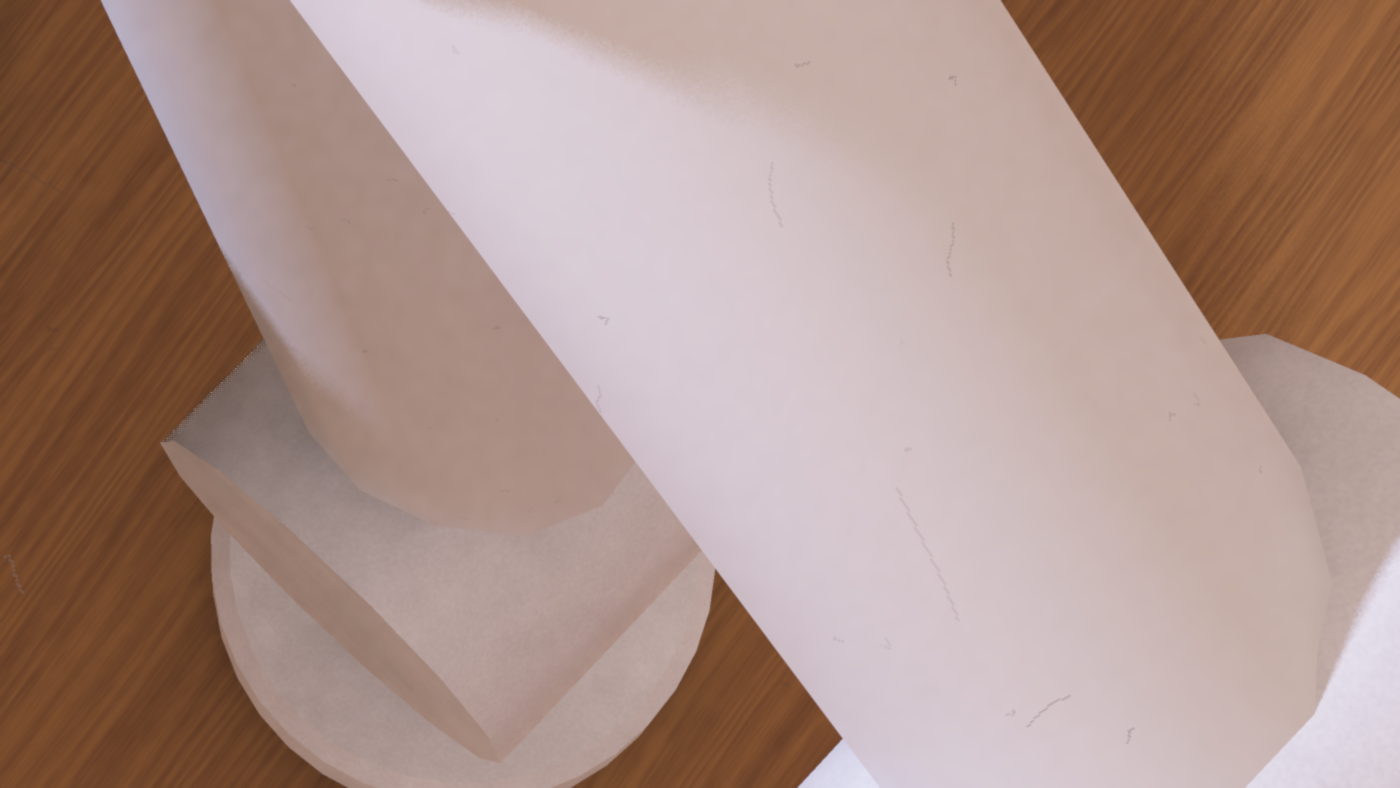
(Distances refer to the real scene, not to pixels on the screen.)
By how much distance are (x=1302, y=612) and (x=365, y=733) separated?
17.36 inches

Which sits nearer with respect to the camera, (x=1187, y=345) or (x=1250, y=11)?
(x=1187, y=345)

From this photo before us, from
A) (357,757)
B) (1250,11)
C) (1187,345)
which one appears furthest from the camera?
(1250,11)

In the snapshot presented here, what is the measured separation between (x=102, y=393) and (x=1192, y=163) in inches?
10.02

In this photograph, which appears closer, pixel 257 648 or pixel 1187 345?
pixel 1187 345

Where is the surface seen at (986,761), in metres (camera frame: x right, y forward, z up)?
(0.033, 0.484, -0.042)

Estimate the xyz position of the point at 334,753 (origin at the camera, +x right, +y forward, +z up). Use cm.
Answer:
(-7.8, 90.5, -7.6)

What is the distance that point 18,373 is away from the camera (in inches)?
37.27

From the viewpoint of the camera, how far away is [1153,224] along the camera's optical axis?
3.211ft

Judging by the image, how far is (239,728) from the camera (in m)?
0.94

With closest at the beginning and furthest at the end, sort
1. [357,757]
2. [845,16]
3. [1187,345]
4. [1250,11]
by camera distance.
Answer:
[845,16]
[1187,345]
[357,757]
[1250,11]

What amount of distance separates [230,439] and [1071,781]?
0.915ft

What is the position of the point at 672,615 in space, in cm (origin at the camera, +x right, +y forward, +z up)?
(-0.6, 91.6, -4.8)

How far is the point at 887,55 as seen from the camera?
44.3 centimetres

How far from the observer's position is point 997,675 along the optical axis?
18.66 inches

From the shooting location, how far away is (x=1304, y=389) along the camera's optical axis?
51.0 cm

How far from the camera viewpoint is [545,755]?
90.8 cm

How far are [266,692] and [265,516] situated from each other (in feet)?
0.61

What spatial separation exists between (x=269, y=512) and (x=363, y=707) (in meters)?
0.19

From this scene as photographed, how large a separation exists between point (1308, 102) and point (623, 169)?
572mm

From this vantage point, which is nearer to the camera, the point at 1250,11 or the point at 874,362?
the point at 874,362

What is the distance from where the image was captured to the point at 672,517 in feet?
2.44

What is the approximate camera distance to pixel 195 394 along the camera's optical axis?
37.39 inches
